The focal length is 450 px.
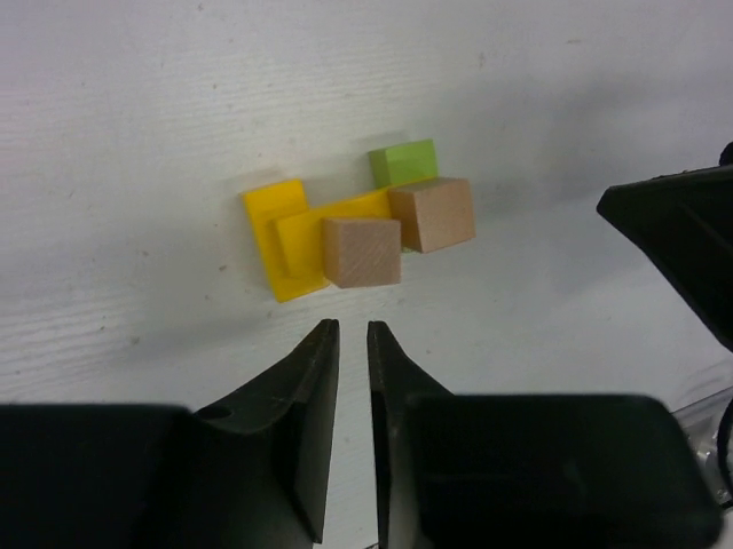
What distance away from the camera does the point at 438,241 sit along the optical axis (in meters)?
0.178

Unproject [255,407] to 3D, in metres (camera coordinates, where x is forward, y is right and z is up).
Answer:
(0.076, -0.020, -0.022)

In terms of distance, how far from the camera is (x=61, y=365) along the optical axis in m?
0.192

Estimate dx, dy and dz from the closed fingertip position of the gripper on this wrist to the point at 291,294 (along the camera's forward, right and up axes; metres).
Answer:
(0.049, -0.028, 0.017)

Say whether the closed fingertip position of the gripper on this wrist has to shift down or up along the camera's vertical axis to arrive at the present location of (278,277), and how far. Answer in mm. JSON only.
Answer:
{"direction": "up", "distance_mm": 25}

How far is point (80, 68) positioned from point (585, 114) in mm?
271

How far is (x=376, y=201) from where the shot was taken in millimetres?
191

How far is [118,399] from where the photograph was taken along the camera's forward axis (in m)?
0.203

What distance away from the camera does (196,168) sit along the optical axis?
0.644ft

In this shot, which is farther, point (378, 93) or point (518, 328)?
point (518, 328)

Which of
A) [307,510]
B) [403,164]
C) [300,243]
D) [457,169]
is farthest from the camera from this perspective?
[457,169]

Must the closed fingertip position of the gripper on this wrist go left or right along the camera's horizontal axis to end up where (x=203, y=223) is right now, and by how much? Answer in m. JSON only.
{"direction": "left", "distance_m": 0.069}

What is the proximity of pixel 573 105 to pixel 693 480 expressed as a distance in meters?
0.288

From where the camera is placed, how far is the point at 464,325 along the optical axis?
10.82 inches

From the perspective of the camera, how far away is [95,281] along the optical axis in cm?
19.1

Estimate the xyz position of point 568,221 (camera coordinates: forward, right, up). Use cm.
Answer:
(29.0, 12.7, 3.7)

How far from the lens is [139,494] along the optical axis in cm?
3.1

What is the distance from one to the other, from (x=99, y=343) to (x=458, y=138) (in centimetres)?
20.2

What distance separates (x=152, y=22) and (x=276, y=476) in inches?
7.67

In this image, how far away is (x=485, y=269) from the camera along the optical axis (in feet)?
0.896

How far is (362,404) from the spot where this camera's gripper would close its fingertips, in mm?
112

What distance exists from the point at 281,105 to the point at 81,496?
0.654 ft

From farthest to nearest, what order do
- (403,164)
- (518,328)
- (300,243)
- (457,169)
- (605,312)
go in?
1. (605,312)
2. (518,328)
3. (457,169)
4. (403,164)
5. (300,243)

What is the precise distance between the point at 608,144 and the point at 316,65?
7.91 inches

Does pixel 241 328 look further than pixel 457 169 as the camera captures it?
No

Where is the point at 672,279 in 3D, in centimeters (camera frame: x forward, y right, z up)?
(17.7, 12.0, -0.1)

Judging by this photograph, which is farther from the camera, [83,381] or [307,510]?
[83,381]
